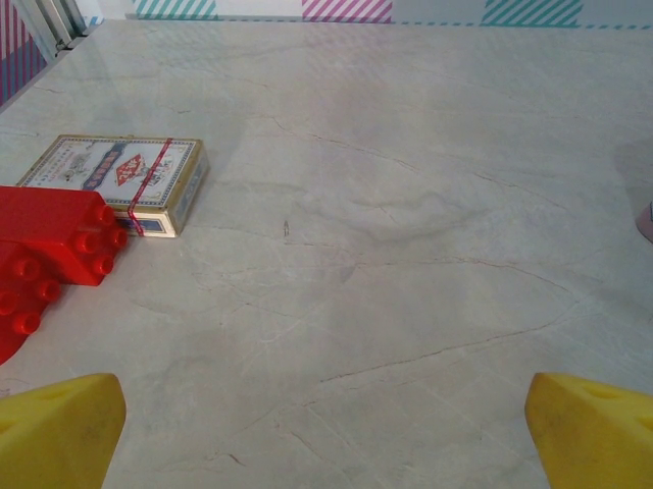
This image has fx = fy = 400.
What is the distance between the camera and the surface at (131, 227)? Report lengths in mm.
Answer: 198 millimeters.
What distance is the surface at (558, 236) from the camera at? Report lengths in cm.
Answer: 19.8 centimeters.
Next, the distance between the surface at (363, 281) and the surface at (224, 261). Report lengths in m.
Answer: 0.067 meters.
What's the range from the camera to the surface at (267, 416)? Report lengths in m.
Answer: 0.147 meters.
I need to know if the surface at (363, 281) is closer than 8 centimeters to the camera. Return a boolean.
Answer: False
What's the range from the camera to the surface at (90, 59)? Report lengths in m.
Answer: 0.336 meters.
